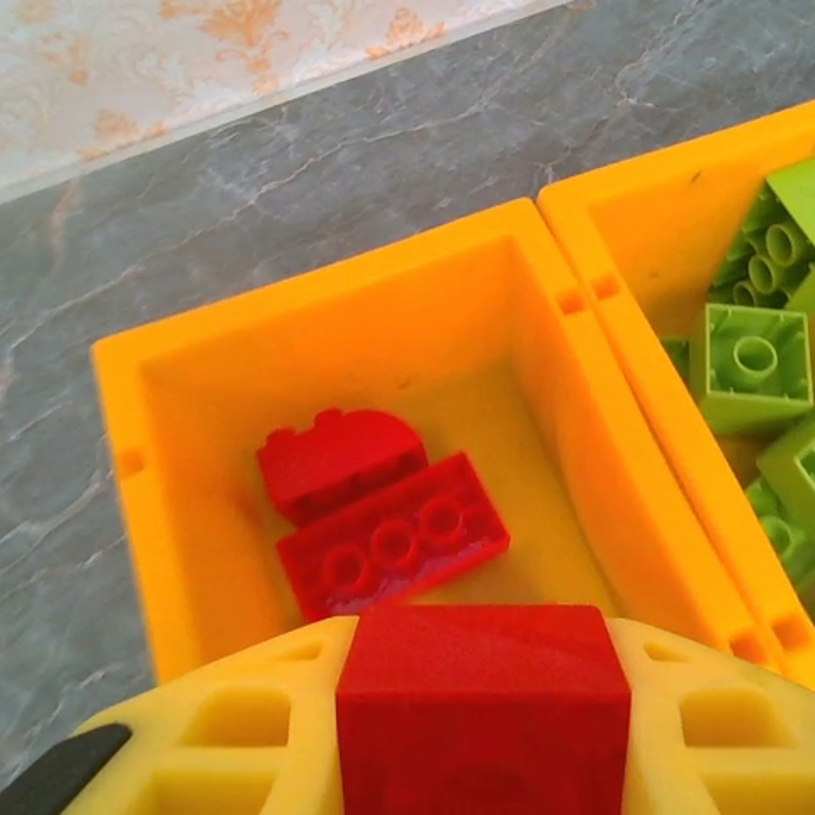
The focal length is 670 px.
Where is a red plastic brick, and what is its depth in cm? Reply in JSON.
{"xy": [476, 708], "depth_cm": 5.8}
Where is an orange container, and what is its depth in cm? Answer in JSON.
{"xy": [646, 224], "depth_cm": 19.4}
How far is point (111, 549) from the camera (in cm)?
22.5
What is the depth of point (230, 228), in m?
0.27
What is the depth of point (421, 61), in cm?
30.3
